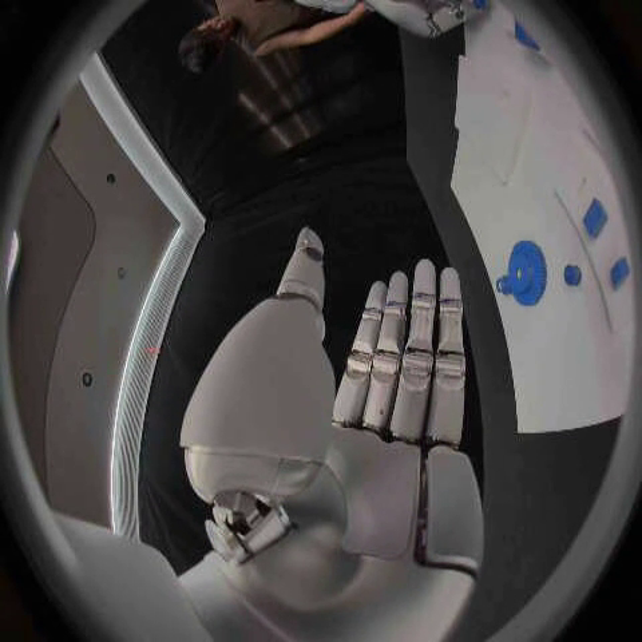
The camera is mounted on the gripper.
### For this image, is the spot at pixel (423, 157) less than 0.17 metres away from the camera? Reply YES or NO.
NO

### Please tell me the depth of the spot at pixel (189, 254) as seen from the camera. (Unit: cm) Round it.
Depth: 138 centimetres.

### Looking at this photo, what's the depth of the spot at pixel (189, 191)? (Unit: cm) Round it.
Looks like 128 centimetres.

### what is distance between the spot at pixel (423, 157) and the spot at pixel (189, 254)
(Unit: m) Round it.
About 1.84 metres, straight-line.

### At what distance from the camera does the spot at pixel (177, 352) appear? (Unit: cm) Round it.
104 centimetres or so.

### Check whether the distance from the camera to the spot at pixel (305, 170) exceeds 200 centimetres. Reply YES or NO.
NO

